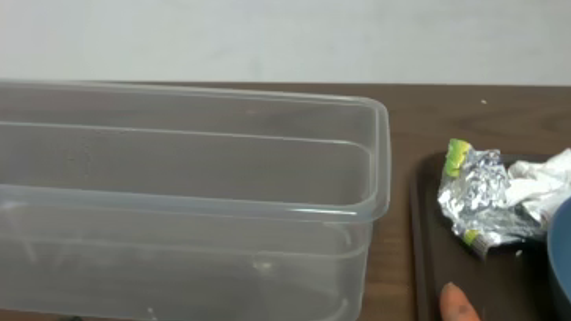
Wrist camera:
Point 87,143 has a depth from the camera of 40.0 centimeters.
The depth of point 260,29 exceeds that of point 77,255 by 30.4 centimeters.
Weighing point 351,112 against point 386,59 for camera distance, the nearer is point 351,112.
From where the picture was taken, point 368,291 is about 32.8 centimeters away.
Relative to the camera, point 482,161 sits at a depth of 37.0 centimeters.
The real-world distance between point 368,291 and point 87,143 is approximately 23.6 centimeters.
